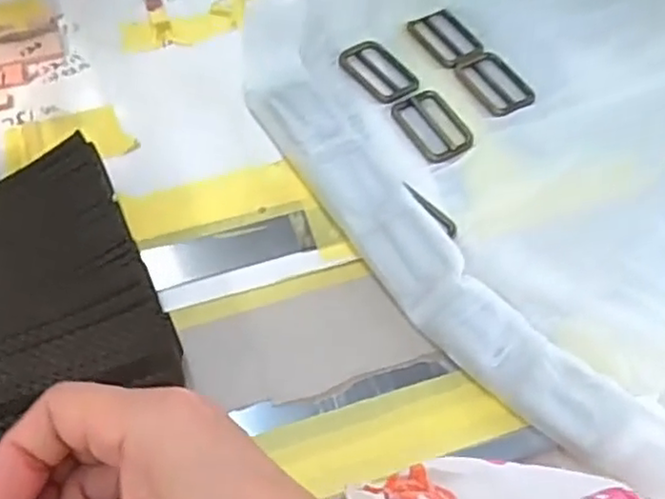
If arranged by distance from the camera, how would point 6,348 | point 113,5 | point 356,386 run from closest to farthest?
point 6,348
point 356,386
point 113,5

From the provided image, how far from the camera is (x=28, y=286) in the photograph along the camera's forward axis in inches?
10.35

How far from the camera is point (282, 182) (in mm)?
340

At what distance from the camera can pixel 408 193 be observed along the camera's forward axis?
0.32 metres

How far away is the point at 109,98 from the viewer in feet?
1.20

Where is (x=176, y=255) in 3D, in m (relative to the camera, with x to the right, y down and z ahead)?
(-0.072, 0.003, 0.313)

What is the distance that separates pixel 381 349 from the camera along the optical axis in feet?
0.96

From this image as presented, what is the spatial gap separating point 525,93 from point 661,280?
0.421 feet

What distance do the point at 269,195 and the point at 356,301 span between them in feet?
0.24

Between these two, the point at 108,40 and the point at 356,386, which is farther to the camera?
the point at 108,40

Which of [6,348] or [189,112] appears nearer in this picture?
[6,348]

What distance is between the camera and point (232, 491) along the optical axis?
0.593 feet

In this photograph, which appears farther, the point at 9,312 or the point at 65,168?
the point at 65,168

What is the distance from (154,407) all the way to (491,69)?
281mm

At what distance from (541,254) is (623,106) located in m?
0.10

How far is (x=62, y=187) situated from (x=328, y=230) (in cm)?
12.0

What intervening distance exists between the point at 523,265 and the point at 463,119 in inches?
3.71

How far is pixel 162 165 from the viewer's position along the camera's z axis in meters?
0.34

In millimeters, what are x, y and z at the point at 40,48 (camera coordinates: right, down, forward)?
(-165, -114, 381)

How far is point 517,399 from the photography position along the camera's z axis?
0.910 ft

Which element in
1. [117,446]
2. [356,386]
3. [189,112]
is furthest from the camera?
[189,112]

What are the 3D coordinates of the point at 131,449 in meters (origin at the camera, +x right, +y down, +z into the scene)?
(-0.056, 0.055, 0.187)

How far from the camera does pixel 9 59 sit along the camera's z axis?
0.38 meters
